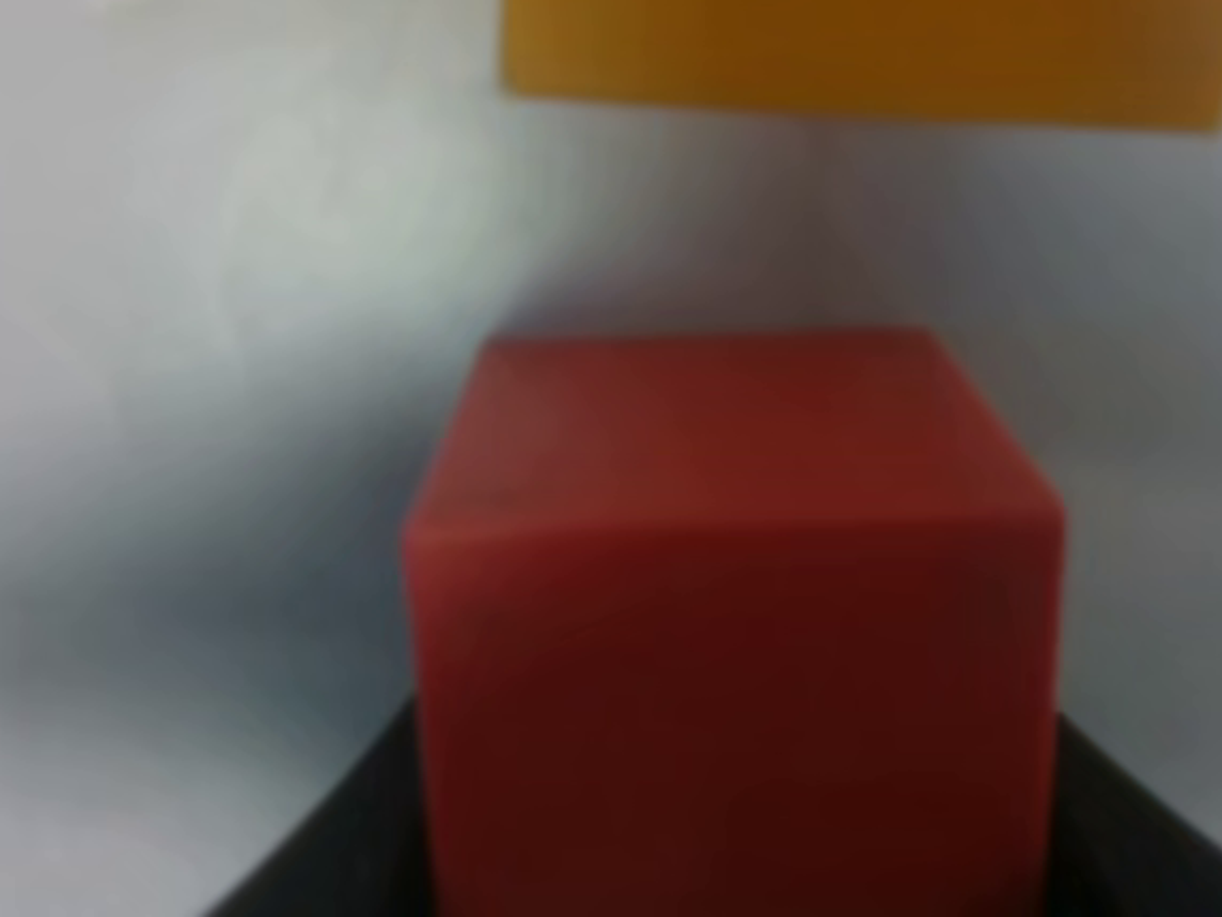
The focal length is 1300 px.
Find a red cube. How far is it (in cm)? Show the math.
Location: (731, 620)
Edge pixels: (413, 623), (1058, 623)
Span in the image = 1058 − 413 = 645 px
True span ≈ 4.3 cm
Depth = focal length × true span / span in the image = 1300 × 4.3 / 645 = 8.7 cm
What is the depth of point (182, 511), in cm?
11.5
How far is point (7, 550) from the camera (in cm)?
11.7
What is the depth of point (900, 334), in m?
0.114
